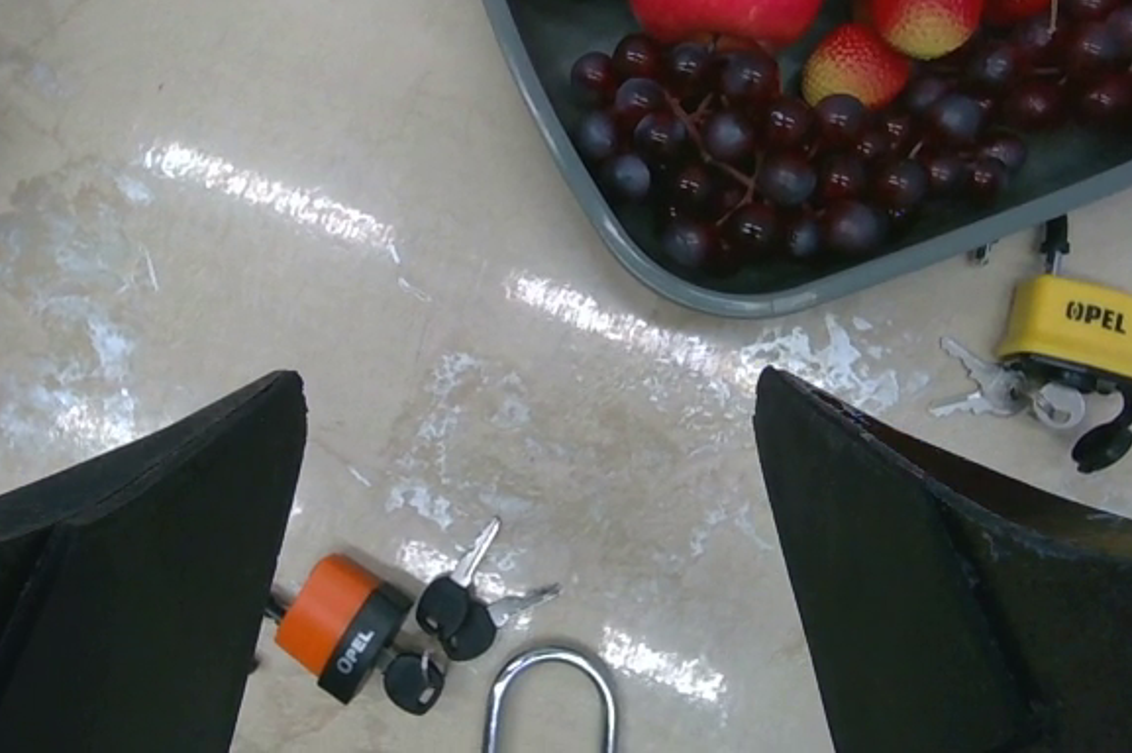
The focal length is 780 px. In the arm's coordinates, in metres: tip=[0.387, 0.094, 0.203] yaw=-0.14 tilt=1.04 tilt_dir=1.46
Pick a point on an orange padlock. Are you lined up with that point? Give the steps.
Orange padlock: at (344, 620)
Where the gripper would land if lowered straight down: (561, 404)
Error right in the picture ≈ -0.088 m
Error up in the picture ≈ -0.086 m
Picture right, in the arm's axes = (cos(yaw), sin(yaw)) = (cos(-0.14), sin(-0.14)) = (0.990, -0.140)
Picture up, in the arm's axes = (-sin(yaw), cos(yaw)) = (0.140, 0.990)
Move = error right × picture right + error up × picture up = -0.088 × (0.990, -0.140) + (-0.086) × (0.140, 0.990) = (-0.099, -0.073) m
Target = tip + move = (0.387, 0.094) + (-0.099, -0.073) = (0.288, 0.021) m
Length of the move = √((-0.099)² + (-0.073)²) = 0.123 m
Lined up (within 0.02 m)? 0.123 ≥ 0.02, so no
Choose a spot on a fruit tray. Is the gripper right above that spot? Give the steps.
Fruit tray: at (1058, 169)
Where the gripper would land if lowered straight down: (561, 404)
Error right in the picture ≈ 0.199 m
Error up in the picture ≈ 0.091 m
Picture right, in the arm's axes = (cos(yaw), sin(yaw)) = (cos(-0.14), sin(-0.14)) = (0.990, -0.140)
Picture up, in the arm's axes = (-sin(yaw), cos(yaw)) = (0.140, 0.990)
Move = error right × picture right + error up × picture up = 0.199 × (0.990, -0.140) + 0.091 × (0.140, 0.990) = (0.210, 0.062) m
Target = tip + move = (0.387, 0.094) + (0.210, 0.062) = (0.597, 0.156) m
Length of the move = √(0.210² + 0.062²) = 0.219 m
Lined up (within 0.02 m)? 0.219 ≥ 0.02, so no
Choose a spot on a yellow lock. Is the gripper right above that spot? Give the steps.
Yellow lock: at (1076, 322)
Where the gripper would land if lowered straight down: (561, 404)
Error right in the picture ≈ 0.202 m
Error up in the picture ≈ 0.029 m
Picture right, in the arm's axes = (cos(yaw), sin(yaw)) = (cos(-0.14), sin(-0.14)) = (0.990, -0.140)
Picture up, in the arm's axes = (-sin(yaw), cos(yaw)) = (0.140, 0.990)
Move = error right × picture right + error up × picture up = 0.202 × (0.990, -0.140) + 0.029 × (0.140, 0.990) = (0.204, 0.000) m
Target = tip + move = (0.387, 0.094) + (0.204, 0.000) = (0.591, 0.094) m
Length of the move = √(0.204² + 0.000²) = 0.204 m
Lined up (within 0.02 m)? 0.204 ≥ 0.02, so no
